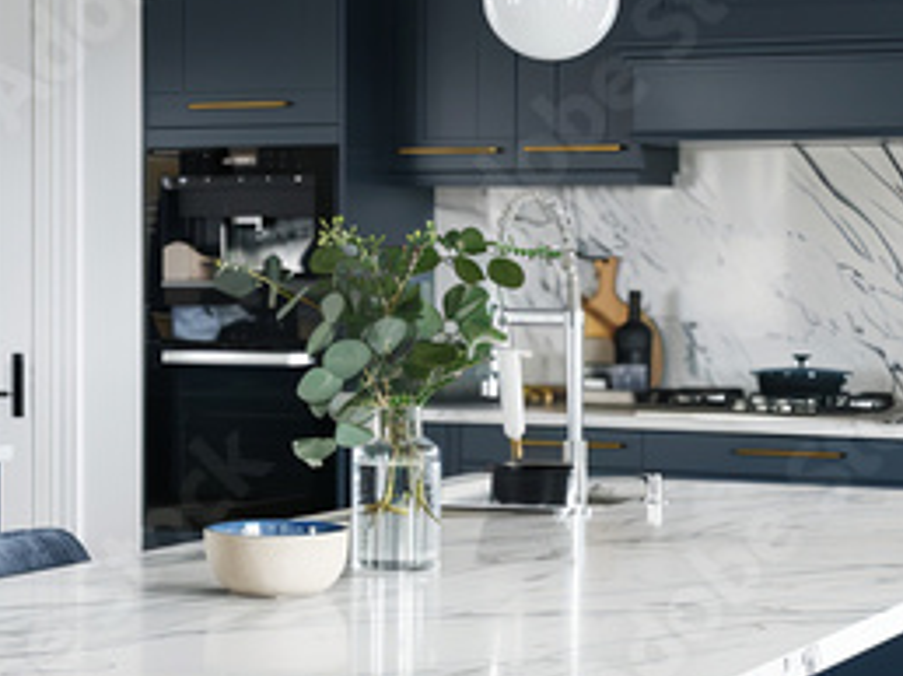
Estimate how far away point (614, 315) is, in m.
6.54
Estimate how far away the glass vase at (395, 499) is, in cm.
331.4
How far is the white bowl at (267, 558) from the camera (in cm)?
305.5
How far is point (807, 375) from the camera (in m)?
6.15
